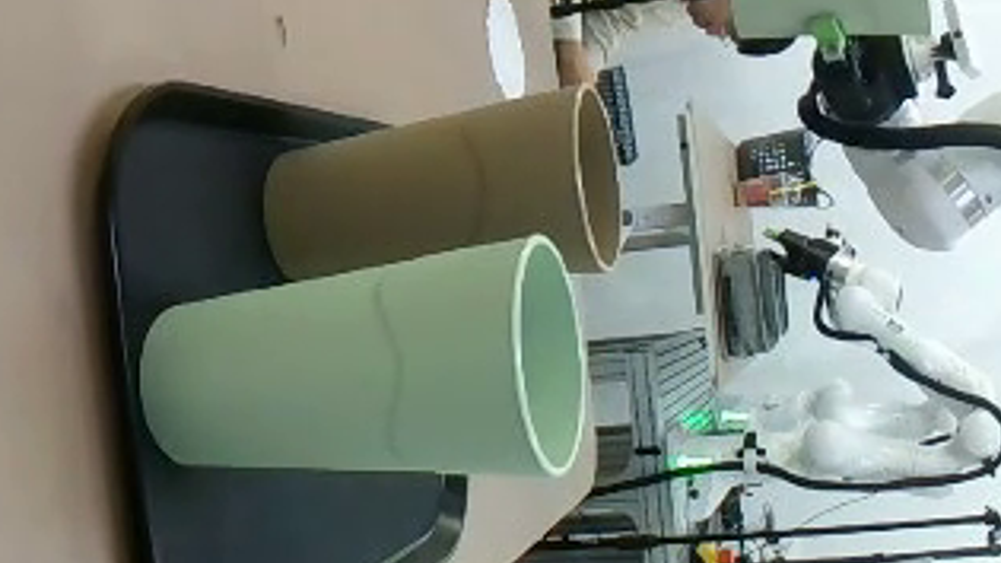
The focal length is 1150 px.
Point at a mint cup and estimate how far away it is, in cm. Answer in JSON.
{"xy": [436, 364], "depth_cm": 38.5}
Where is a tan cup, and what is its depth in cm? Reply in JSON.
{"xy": [522, 166], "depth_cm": 48.4}
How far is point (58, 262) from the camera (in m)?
0.397
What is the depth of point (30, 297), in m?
0.380
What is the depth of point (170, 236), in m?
0.460
